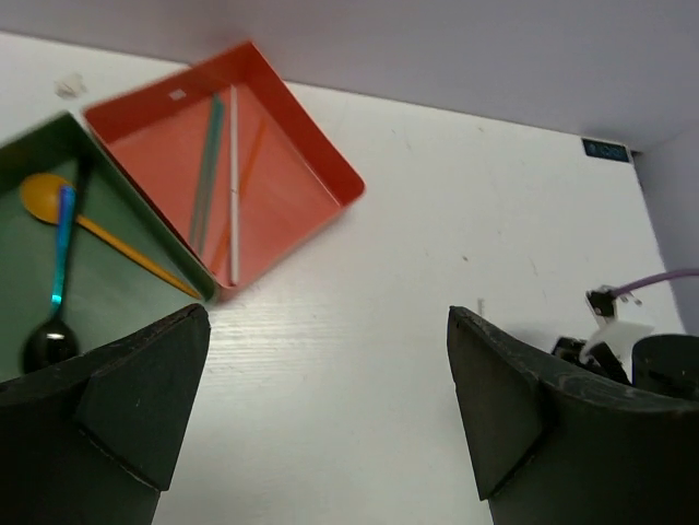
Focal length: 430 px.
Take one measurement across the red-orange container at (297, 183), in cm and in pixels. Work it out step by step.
Physical size ~ 20.1 cm
Edge pixels: (168, 77), (295, 246)
Size in the image = sqrt((295 - 168)**2 + (246 - 77)**2) = 211 px
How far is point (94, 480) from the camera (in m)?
0.08
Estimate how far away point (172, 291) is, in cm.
40.1
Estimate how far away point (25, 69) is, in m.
0.41
